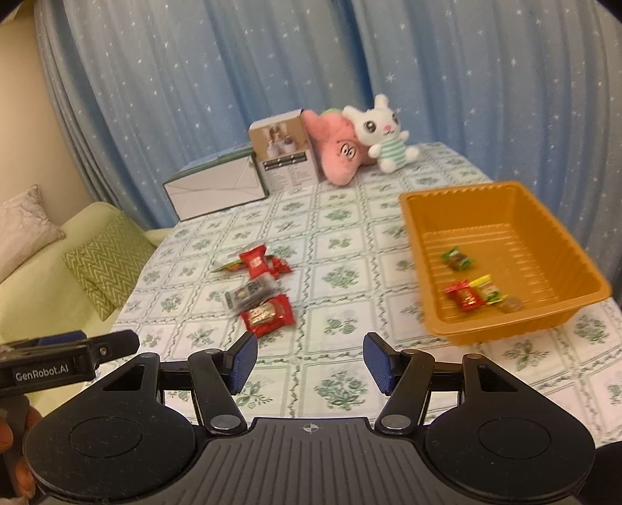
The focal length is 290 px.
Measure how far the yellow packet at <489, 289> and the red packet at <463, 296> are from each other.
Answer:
1.4 inches.
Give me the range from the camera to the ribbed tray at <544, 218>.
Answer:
11.4 inches.
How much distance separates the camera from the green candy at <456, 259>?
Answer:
13.7 inches.
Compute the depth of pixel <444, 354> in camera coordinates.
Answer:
10.5 inches.
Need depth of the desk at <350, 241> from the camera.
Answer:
18.5 inches.
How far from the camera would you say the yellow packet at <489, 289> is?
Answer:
11.6 inches.
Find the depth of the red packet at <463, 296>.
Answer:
11.7 inches.
